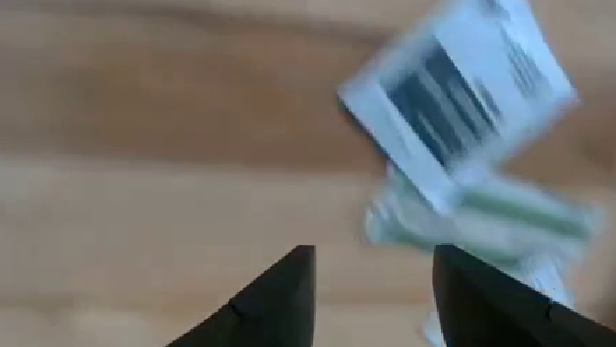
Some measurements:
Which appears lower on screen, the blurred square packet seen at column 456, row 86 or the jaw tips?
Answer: The jaw tips are lower in the photo.
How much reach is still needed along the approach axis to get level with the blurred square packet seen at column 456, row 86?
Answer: Still 1.5 in.
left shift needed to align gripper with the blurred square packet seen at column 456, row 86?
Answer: No
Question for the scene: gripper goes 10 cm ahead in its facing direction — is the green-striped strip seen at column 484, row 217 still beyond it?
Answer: No
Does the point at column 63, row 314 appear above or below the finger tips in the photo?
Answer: In the photo, the point at column 63, row 314 is below the finger tips.
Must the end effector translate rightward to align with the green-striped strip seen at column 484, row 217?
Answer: Yes
